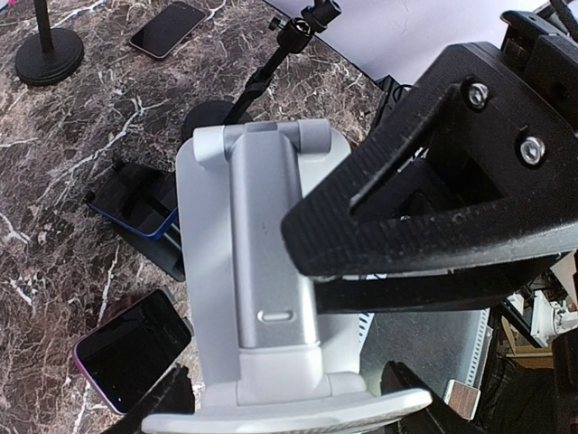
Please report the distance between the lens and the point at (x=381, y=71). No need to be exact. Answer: 0.68 m
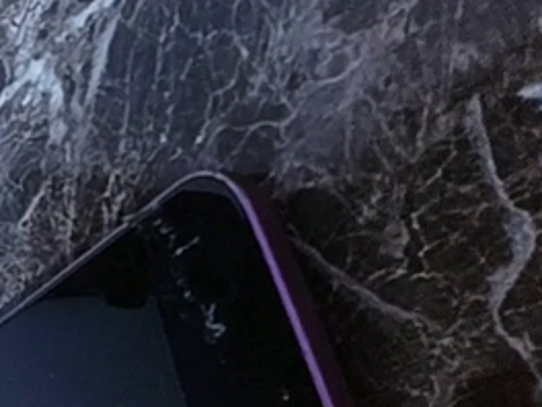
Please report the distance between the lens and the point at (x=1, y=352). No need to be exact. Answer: 0.16 m
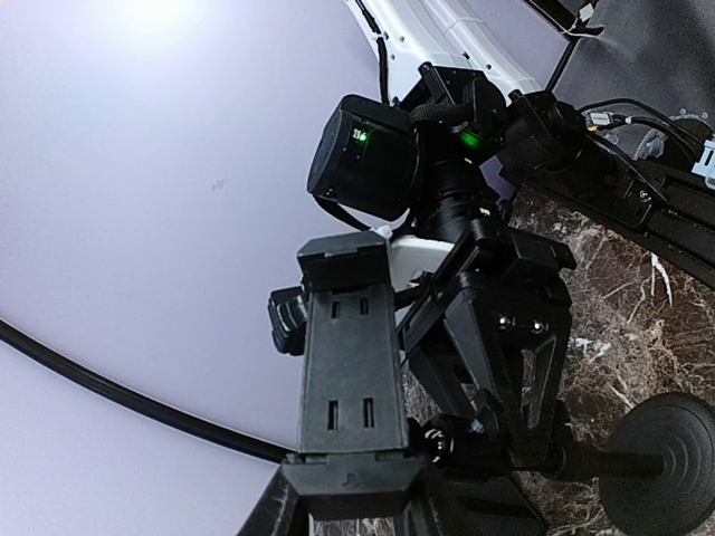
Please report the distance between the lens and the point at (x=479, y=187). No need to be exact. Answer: 0.23 m
